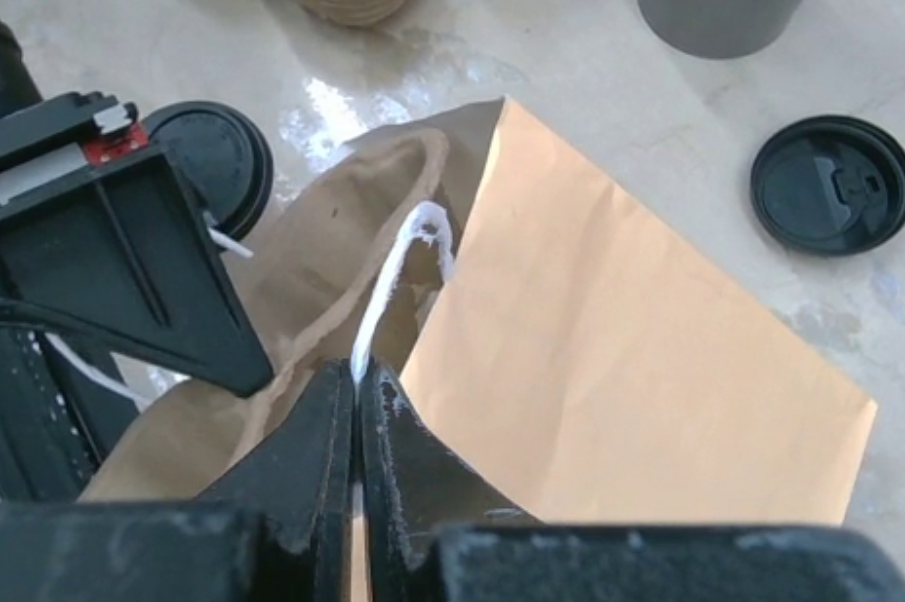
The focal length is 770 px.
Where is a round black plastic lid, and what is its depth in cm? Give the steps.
Location: (215, 145)
Edges: (182, 103), (262, 211)
Span in pixels = √((262 − 182)² + (211 − 103)²) = 134 px
Real span ≈ 7.5 cm
Depth = focal length × real span ÷ span in pixels = 770 × 7.5 ÷ 134 = 43.1 cm
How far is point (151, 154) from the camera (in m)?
0.228
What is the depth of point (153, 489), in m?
0.276
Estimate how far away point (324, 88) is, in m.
0.543
